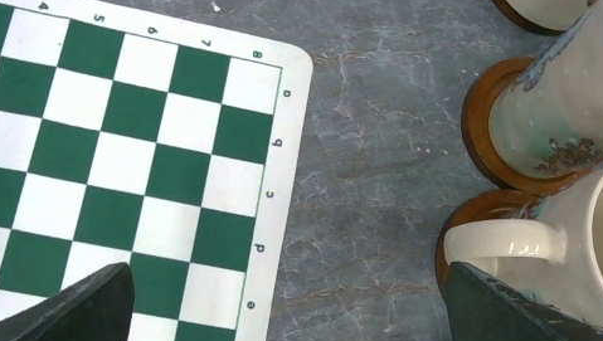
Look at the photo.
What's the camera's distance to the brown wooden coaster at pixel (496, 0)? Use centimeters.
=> 44.0 cm
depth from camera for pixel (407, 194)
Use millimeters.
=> 389 mm
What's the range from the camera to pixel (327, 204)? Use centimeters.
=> 37.5 cm
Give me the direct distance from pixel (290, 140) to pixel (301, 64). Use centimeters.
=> 5.8 cm
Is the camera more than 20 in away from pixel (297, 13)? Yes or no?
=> no
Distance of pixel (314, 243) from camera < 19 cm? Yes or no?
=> no
